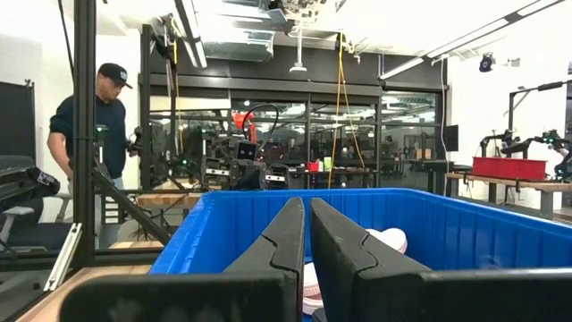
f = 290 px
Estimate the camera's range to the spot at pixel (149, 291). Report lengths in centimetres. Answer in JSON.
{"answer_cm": 3.6}

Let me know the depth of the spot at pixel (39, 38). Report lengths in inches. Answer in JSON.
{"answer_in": 122.9}

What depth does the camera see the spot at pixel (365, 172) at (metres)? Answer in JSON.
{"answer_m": 4.918}

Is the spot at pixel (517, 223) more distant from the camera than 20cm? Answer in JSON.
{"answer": true}

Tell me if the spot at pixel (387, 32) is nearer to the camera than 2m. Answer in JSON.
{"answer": false}

